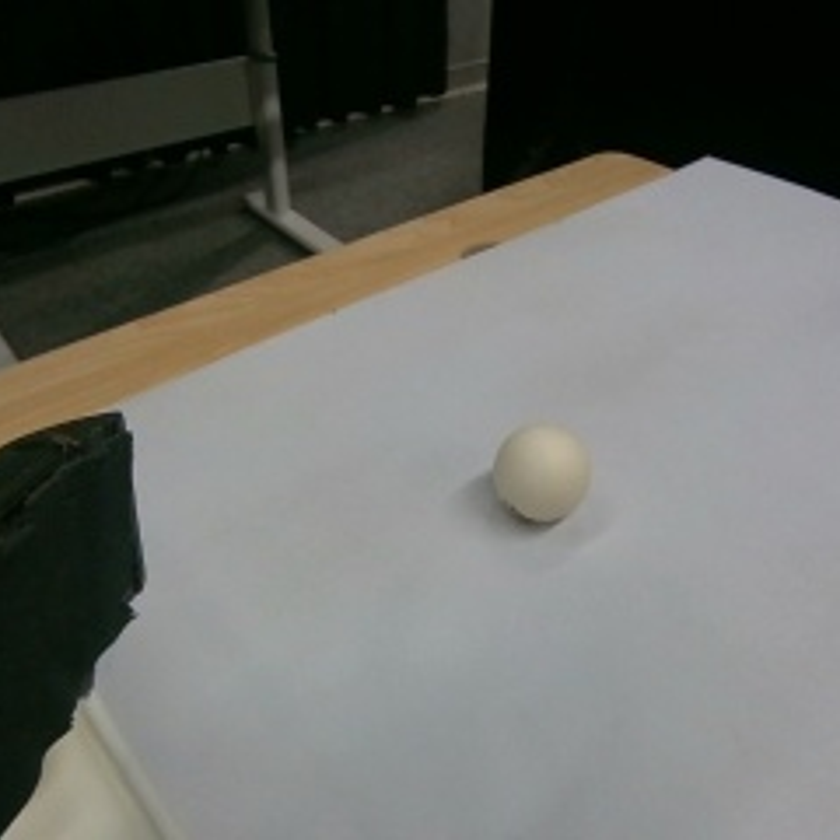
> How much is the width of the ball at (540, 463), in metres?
0.038 metres
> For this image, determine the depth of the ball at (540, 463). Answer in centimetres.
The camera is 30.1 centimetres from the ball at (540, 463).
